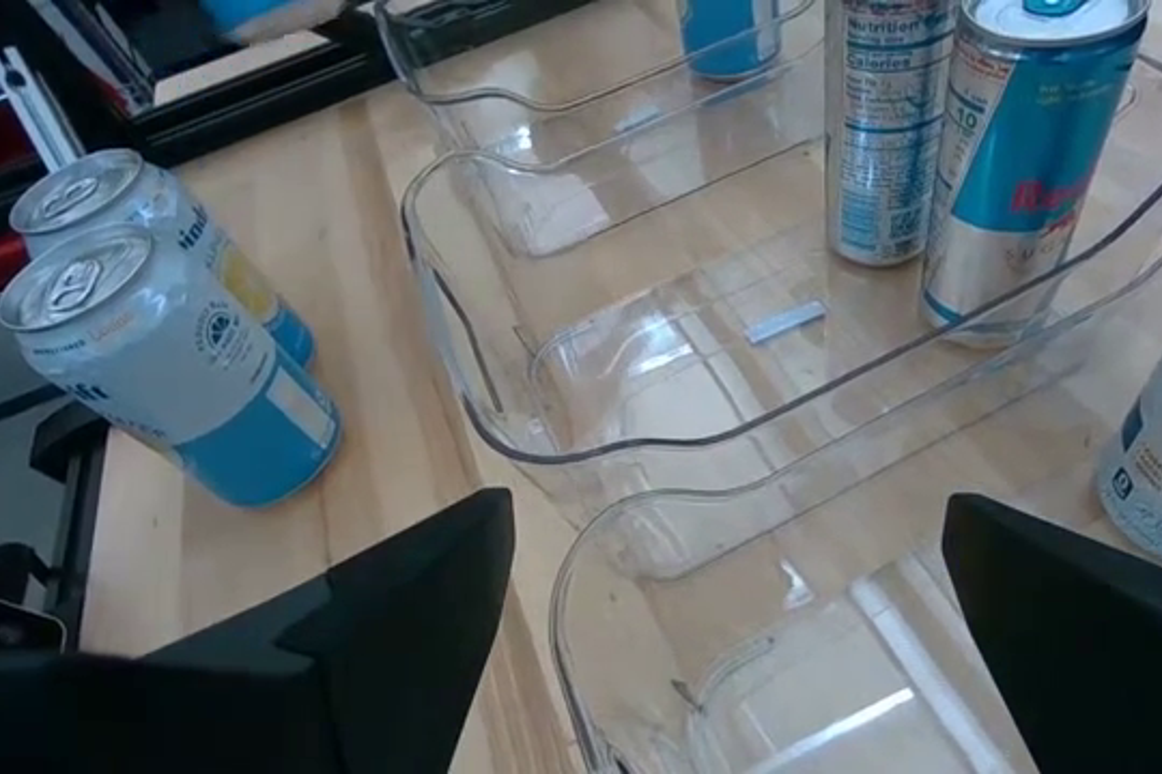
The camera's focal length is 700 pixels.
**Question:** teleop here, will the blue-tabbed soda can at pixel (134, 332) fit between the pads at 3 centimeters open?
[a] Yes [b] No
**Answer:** b

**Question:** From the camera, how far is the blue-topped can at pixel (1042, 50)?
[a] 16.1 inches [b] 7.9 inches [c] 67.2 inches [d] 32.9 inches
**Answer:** b

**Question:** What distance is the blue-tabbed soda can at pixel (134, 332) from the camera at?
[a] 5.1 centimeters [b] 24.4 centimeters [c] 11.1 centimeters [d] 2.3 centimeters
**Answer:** b

